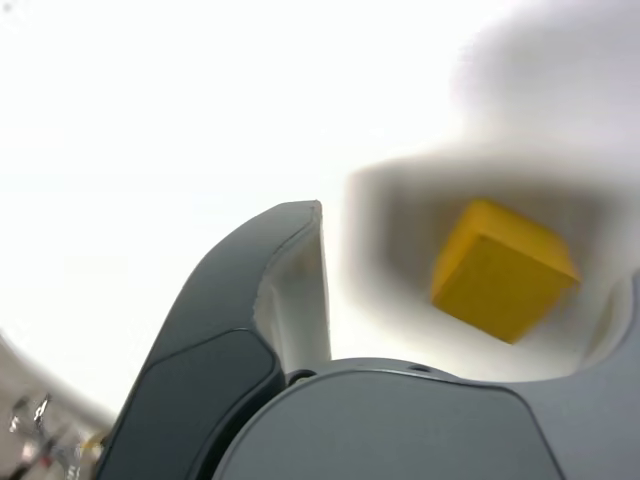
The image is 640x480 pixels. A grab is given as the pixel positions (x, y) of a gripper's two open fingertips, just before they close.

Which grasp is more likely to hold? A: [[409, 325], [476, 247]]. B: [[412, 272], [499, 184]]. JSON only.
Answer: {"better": "B", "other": "finger_hits_object"}

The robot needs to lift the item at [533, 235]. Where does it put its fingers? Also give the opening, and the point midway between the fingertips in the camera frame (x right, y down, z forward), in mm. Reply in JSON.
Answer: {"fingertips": [[478, 335], [591, 189]], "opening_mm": 88, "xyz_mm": [96, 14, 177]}

